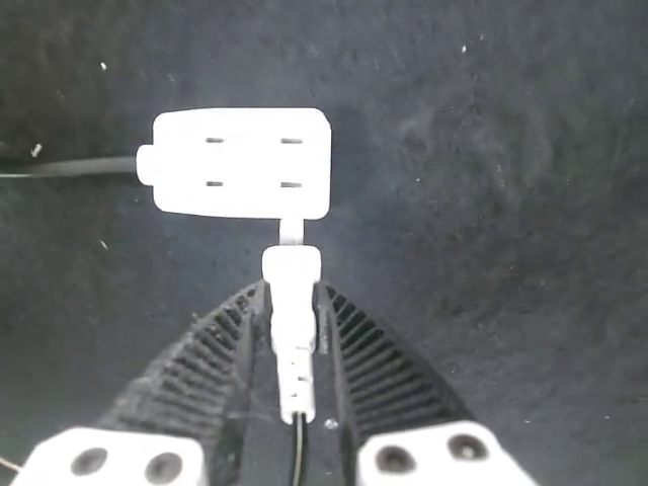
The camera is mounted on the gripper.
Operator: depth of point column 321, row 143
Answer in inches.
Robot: 4.7 inches
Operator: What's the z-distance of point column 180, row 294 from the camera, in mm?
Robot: 166 millimetres
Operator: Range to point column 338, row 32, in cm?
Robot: 12.9 centimetres
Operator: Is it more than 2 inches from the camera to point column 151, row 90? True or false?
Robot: True
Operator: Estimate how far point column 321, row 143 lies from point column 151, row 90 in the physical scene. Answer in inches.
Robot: 2.2 inches
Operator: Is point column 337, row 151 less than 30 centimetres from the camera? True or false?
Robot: True
